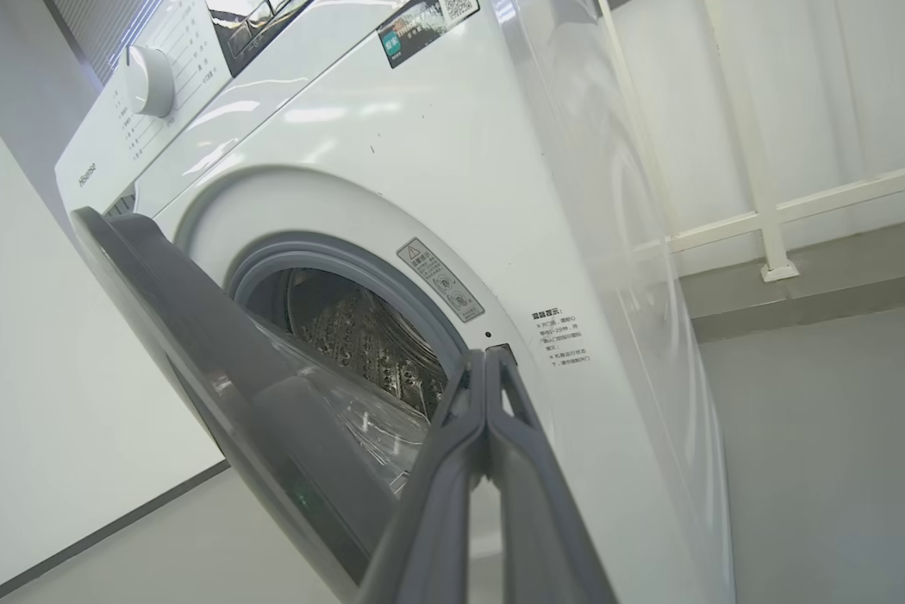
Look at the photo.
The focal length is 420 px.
The control dial at <146, 79> measures 3.6cm across.
Measured from the camera, the closer of the door at <206, 329> and the white railing at <784, 208> is the door.
Relative to the camera, the control dial at <146, 79> sits at a depth of 32.0cm.
Along its longest axis, the control dial at <146, 79> measures 5.1cm.
